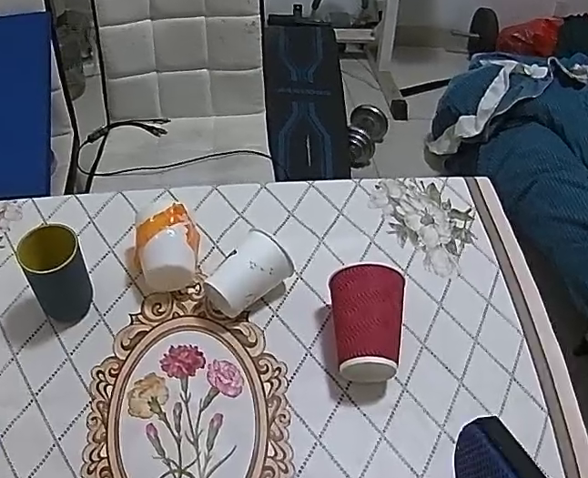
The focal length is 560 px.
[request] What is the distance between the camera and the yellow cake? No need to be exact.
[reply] Not found.
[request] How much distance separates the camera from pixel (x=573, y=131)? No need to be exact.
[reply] 60 inches.
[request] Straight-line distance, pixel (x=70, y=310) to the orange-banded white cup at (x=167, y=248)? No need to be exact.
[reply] 5 inches.
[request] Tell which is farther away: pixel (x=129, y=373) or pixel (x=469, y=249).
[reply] Pixel (x=469, y=249).
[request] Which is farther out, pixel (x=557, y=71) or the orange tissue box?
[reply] Orange tissue box not visible.
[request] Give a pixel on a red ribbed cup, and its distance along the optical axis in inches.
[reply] (x=365, y=320), 21 inches
